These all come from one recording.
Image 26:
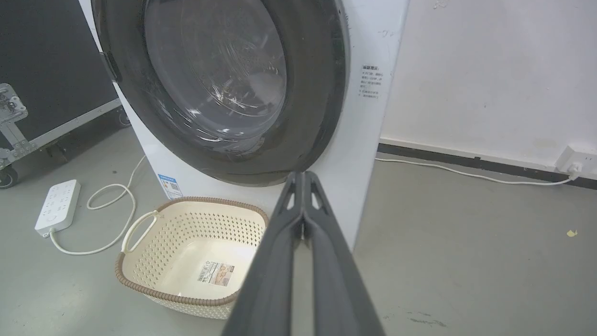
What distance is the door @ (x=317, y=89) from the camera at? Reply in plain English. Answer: Roughly 0.326 m from the viewpoint.
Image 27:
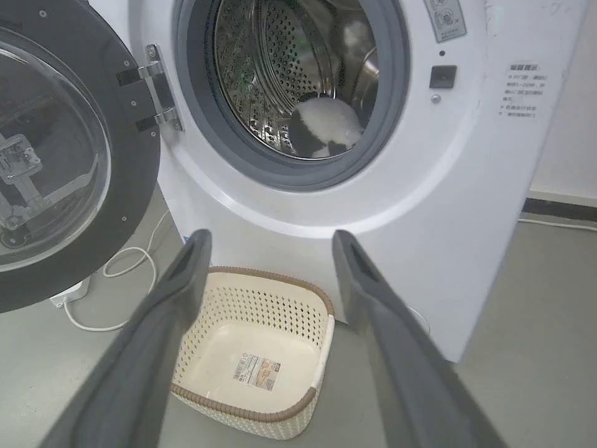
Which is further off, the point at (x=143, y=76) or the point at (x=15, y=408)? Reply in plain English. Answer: The point at (x=15, y=408) is the more distant one.
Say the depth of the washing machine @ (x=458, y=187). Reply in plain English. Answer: Close to 0.361 m.
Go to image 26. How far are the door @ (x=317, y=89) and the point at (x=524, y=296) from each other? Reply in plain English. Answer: They're about 0.699 m apart.
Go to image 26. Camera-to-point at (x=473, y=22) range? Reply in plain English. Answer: It's roughly 0.656 m from the lens.
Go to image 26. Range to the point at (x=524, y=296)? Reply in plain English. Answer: Approximately 0.539 m.
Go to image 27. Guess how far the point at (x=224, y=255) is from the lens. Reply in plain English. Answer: 0.669 m, roughly.
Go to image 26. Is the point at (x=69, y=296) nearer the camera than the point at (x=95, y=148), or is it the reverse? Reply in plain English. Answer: the point at (x=69, y=296)
